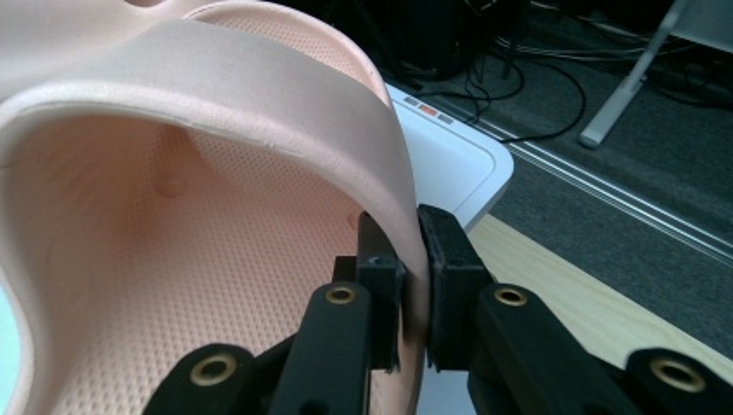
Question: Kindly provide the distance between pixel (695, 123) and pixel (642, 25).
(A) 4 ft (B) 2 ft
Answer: B

